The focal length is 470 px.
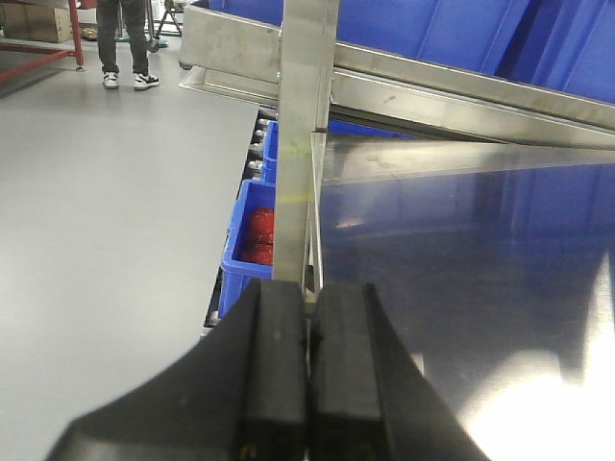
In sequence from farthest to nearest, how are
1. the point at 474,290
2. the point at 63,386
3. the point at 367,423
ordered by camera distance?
the point at 63,386 > the point at 474,290 > the point at 367,423

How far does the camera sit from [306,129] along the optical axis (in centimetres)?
60.1

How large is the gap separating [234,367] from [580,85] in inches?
28.68

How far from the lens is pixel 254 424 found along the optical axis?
0.073m

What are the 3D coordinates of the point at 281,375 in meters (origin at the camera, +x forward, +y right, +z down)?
(0.084, -0.002, 0.029)

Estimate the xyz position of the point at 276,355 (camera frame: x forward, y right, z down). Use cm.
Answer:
(8.9, -0.3, 2.7)

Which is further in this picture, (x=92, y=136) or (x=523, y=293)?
(x=92, y=136)

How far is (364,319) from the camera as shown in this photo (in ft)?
0.323

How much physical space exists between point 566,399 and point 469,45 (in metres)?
0.582

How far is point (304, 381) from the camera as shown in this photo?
0.084m

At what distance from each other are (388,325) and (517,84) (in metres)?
0.619

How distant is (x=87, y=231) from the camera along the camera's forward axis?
1.591 metres

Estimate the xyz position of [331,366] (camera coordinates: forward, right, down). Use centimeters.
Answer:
(8.6, 0.6, 2.8)

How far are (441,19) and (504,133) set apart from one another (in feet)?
0.631

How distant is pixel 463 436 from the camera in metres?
0.068

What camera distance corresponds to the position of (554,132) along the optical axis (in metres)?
0.624

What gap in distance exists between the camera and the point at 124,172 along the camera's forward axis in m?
2.013

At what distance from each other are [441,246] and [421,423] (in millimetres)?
322

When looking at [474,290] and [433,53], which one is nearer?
[474,290]

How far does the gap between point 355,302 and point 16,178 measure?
2.123 metres

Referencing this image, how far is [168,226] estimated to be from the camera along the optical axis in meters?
1.667

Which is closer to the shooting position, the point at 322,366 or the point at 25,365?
the point at 322,366

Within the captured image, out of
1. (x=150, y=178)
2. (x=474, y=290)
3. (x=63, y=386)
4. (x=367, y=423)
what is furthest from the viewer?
(x=150, y=178)
